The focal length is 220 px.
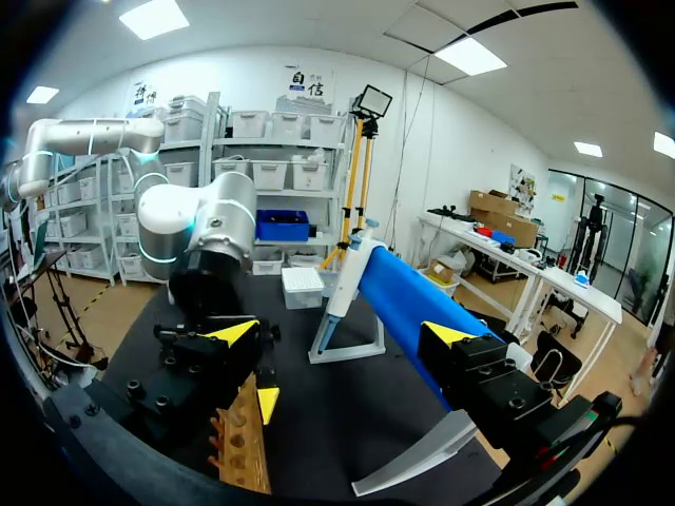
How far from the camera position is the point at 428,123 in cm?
239.7

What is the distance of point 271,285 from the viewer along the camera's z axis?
68.7 cm

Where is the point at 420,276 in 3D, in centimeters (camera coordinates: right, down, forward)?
(8.0, 3.1, 21.6)

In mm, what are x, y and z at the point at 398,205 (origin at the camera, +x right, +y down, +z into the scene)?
(684, -503, 2625)

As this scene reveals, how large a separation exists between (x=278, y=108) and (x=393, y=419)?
8.147ft

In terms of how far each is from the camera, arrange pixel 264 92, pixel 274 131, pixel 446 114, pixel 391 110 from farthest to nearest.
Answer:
pixel 446 114 > pixel 391 110 > pixel 264 92 > pixel 274 131

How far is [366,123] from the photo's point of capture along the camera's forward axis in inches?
66.69

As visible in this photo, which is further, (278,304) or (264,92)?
(264,92)

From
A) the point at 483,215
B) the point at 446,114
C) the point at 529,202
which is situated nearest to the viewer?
the point at 446,114

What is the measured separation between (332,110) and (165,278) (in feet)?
7.656

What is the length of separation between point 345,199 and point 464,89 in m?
2.444

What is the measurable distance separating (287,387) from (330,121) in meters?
1.819

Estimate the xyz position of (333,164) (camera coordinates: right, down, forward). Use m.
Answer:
(-0.083, -0.824, 2.153)

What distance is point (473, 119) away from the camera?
252.7 centimetres

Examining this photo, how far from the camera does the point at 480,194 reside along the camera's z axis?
2594 millimetres

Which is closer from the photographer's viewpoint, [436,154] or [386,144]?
[386,144]

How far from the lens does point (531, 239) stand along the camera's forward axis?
2.412 meters

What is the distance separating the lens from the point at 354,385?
35.8 centimetres

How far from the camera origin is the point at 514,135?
9.290 ft

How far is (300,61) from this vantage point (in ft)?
5.816

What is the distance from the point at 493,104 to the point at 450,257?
2481 mm

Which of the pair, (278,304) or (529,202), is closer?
(278,304)

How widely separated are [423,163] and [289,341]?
2694 millimetres
